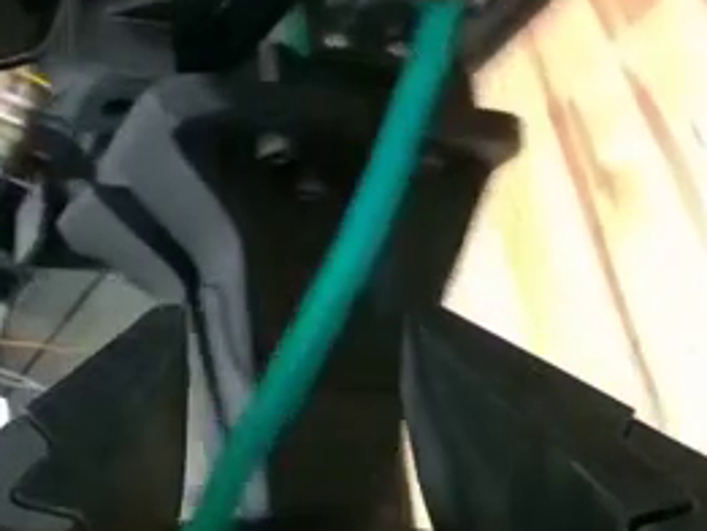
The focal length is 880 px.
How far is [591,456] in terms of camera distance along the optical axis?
72mm

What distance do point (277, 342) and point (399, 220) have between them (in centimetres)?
2.7

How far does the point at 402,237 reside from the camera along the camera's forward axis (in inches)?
5.39

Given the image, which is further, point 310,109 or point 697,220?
point 697,220

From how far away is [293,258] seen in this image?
0.426 ft

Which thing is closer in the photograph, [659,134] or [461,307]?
[659,134]

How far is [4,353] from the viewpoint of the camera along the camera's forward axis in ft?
14.795

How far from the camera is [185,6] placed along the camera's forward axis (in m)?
0.132

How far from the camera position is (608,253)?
1.341 ft

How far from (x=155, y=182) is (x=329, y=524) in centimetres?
5.5

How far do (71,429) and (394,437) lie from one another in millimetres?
72

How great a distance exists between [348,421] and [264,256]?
2.7cm

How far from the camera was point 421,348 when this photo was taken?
10.2cm

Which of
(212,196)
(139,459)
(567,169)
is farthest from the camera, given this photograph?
(567,169)

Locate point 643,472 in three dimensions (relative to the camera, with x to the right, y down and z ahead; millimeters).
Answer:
(21, 15, 70)

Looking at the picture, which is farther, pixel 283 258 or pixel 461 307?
pixel 461 307

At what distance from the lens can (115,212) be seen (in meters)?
0.145

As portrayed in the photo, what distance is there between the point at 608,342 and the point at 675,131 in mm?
95

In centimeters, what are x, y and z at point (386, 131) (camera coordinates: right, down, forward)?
(0.4, -1.8, 12.1)

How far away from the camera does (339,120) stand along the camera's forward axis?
0.123 meters

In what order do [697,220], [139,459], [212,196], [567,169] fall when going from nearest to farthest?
1. [139,459]
2. [212,196]
3. [697,220]
4. [567,169]

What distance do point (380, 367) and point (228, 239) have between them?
0.099 feet

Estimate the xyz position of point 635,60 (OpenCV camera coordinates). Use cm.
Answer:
(13.0, -9.6, 43.0)
